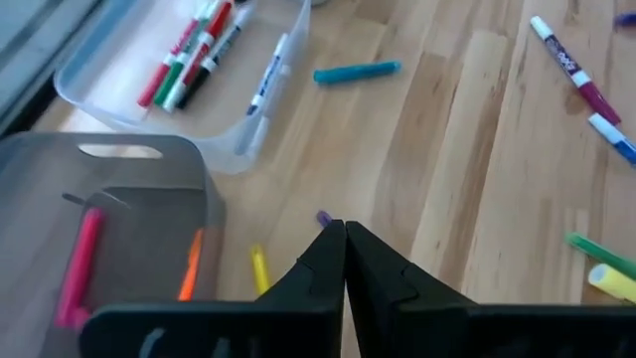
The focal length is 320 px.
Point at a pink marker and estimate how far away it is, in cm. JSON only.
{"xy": [588, 89], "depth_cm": 30.1}
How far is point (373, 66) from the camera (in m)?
0.312
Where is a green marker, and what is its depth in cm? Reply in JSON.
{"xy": [184, 55], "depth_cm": 30.8}
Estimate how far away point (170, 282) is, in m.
0.249
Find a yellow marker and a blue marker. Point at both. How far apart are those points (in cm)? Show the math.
Yellow marker: at (606, 278), depth ≈ 23.4 cm
Blue marker: at (348, 74), depth ≈ 30.9 cm
Offset in the image plane ≈ 25.3 cm
Depth offset = 30.9 - 23.4 = 7.5 cm
Straight-line distance = √(offset in the image plane² + depth offset²) = √(25.3² + 7.5²) = 26.4 cm
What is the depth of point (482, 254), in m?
0.256
